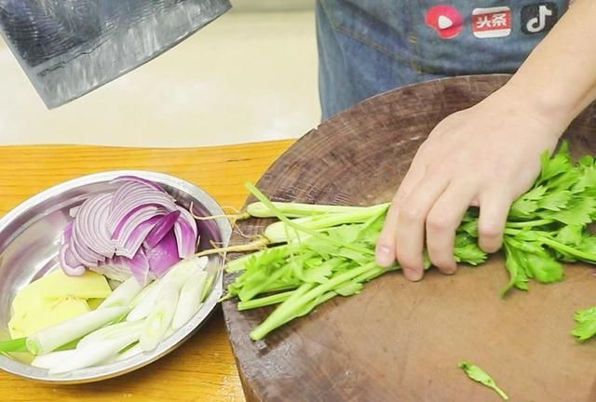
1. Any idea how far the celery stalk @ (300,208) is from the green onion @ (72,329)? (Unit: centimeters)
about 19.5 centimeters
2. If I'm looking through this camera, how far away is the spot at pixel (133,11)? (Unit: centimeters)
about 77.2 centimeters
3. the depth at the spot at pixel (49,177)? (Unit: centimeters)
about 106.3 centimeters
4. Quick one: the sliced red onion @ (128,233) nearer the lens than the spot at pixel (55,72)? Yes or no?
no
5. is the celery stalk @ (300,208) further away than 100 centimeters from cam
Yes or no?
no
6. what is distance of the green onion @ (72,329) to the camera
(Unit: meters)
about 0.865 meters
